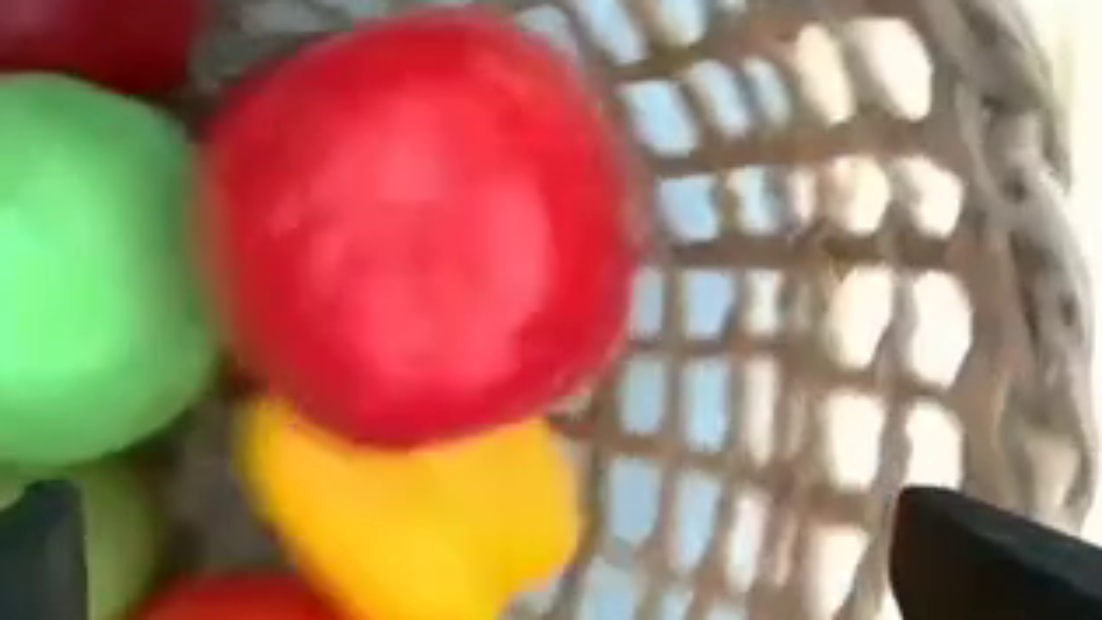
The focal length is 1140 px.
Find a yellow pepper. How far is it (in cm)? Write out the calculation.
Position in the image: (411, 520)
Edges: (265, 519), (575, 543)
Span in the image = √((575 - 265)² + (543 - 519)²) = 311 px
Physical span ≈ 6.9 cm
Distance from the camera = focal length · physical span / span in the image = 1140 · 6.9 / 311 = 25.3 cm
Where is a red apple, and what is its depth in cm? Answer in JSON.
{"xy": [418, 222], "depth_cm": 18.5}
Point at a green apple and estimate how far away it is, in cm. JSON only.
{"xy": [8, 271], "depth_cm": 19.8}
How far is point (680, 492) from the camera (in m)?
0.275
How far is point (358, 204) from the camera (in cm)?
18.5
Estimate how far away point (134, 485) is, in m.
0.256
